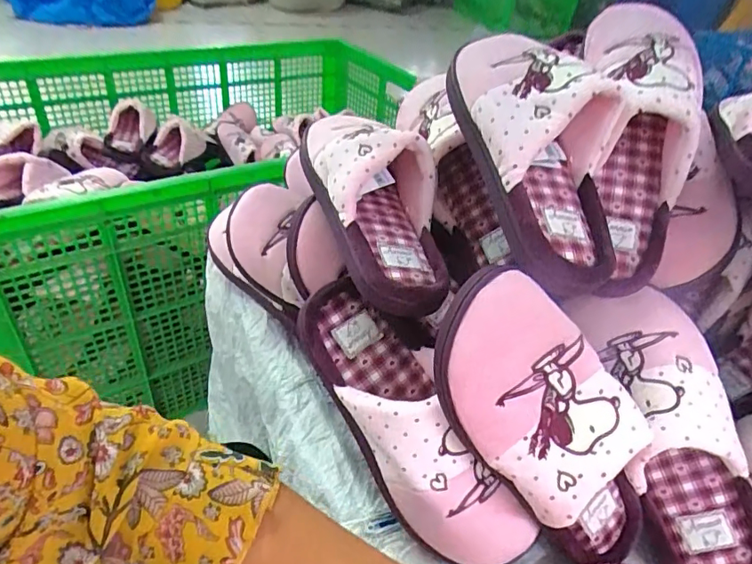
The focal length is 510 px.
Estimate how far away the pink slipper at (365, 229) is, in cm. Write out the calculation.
Edge pixels: (339, 113), (431, 314)
Real size parallel to the image plane ≈ 18.0 cm
Apparent size = sqrt((431 - 339)^2 + (314 - 113)^2) = 221 px
Distance = focal length * real size / apparent size = 510 * 18.0 / 221 = 41.5 cm
